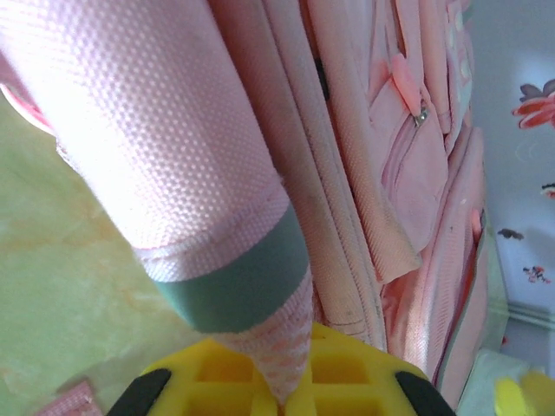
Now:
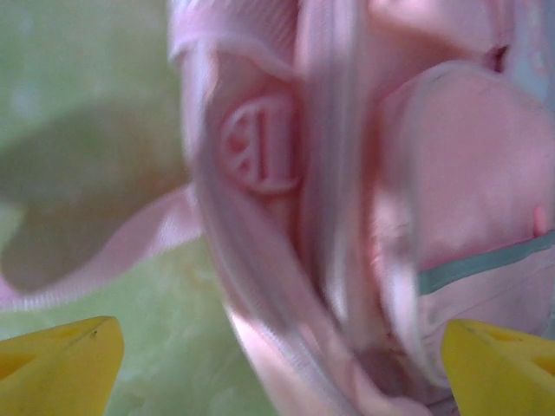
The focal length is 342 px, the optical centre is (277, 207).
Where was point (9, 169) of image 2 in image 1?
out of view
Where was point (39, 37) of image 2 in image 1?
out of view
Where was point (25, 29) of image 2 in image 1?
out of view
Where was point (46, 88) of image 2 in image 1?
out of view
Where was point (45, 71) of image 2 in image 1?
out of view
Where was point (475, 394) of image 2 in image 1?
on the gripper
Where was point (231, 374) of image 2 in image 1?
hidden
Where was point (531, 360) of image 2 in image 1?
on the gripper
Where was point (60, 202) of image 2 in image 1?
out of view
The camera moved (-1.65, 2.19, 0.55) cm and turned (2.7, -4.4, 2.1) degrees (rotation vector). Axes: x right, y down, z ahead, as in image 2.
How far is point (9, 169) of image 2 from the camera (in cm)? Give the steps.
Match in image 1: out of view, so can't triangulate
Depth by eye ≈ 11.5 cm
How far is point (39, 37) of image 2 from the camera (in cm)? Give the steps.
Match in image 1: out of view, so can't triangulate
Depth by eye ≈ 11.9 cm
